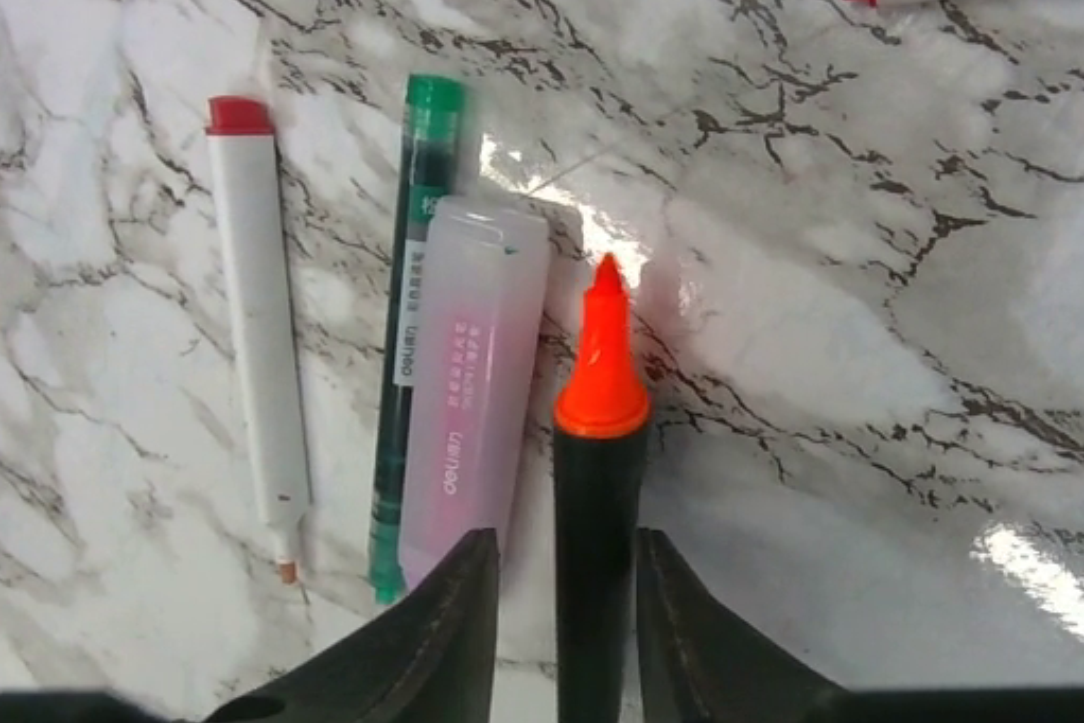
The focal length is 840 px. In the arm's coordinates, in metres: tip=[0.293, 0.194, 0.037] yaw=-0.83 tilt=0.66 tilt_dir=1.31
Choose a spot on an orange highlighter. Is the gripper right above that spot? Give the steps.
Orange highlighter: pixel (603, 408)
Going straight down, the gripper lands at: (567, 549)
Gap right in the image ~ 0.009 m
Gap up in the image ~ 0.027 m
Image right, in the arm's axes = (cos(yaw), sin(yaw)) = (cos(-0.83), sin(-0.83)) = (0.675, -0.738)
Image up, in the arm's axes = (-sin(yaw), cos(yaw)) = (0.738, 0.675)
Move = gap right * image right + gap up * image up = 0.009 * (0.675, -0.738) + 0.027 * (0.738, 0.675) = (0.026, 0.012) m
Target = tip + move = (0.293, 0.194) + (0.026, 0.012) = (0.319, 0.206) m
Distance to move = sqrt(0.026**2 + 0.012**2) = 0.029 m
Lined up (within 0.02 m)? 0.029 >= 0.02, so no
